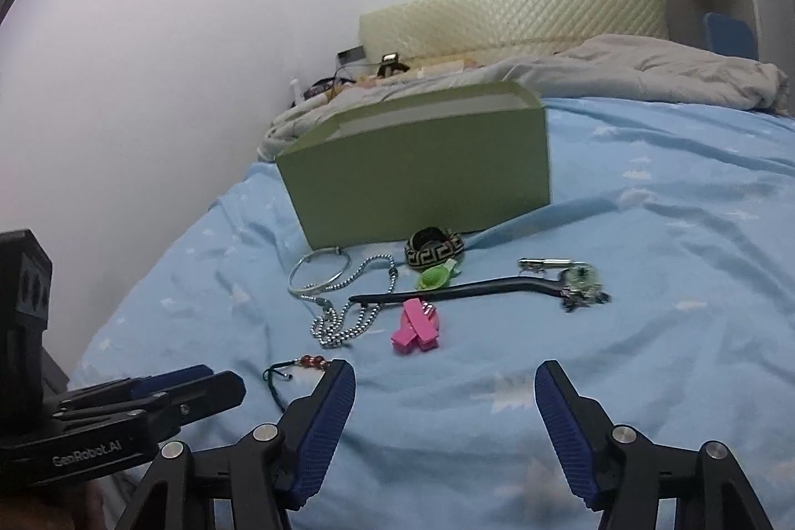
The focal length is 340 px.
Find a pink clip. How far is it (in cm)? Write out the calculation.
Pixel: (416, 331)
Endpoints: (414, 298), (414, 349)
Span in pixels = 349 − 298 = 51 px
Actual span ≈ 3.1 cm
Depth = focal length × actual span / span in pixels = 340 × 3.1 / 51 = 20.7 cm
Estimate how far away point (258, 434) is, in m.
0.069
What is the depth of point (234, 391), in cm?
14.3
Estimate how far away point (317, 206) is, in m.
0.299
